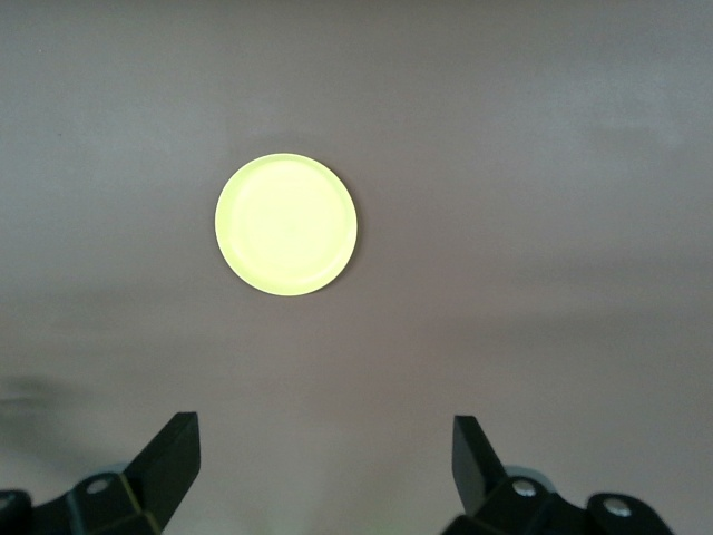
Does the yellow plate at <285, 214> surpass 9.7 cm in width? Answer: yes
